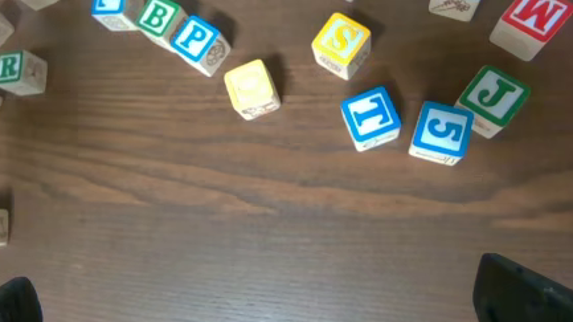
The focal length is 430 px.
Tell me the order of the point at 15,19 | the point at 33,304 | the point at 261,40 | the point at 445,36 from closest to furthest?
1. the point at 33,304
2. the point at 445,36
3. the point at 261,40
4. the point at 15,19

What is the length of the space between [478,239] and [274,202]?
0.134 meters

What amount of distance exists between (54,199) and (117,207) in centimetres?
6.1

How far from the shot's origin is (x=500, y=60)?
303 millimetres

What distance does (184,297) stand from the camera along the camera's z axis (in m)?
0.313

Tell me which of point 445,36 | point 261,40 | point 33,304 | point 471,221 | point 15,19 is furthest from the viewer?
point 15,19

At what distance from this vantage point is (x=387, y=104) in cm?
28.0

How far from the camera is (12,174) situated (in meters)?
0.359

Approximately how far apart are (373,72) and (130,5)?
203 millimetres

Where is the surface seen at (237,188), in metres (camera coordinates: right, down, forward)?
(-0.037, 0.021, 0.320)

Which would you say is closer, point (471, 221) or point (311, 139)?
point (471, 221)

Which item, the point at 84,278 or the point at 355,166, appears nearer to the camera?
the point at 355,166

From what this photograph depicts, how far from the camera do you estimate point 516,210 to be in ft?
0.938

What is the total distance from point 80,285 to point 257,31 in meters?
0.247

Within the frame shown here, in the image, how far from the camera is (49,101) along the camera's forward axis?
365 mm

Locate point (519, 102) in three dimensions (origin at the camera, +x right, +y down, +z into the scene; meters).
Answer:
(0.137, -0.035, 0.267)

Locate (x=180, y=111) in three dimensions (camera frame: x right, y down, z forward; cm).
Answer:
(-8.6, -4.0, 33.9)

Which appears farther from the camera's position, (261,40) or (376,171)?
(261,40)

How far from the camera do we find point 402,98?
0.310m

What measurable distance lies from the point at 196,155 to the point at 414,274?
176 mm

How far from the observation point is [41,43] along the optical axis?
14.87 inches

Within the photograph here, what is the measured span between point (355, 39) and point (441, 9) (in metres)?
0.069

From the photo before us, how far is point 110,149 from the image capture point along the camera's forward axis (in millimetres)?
345
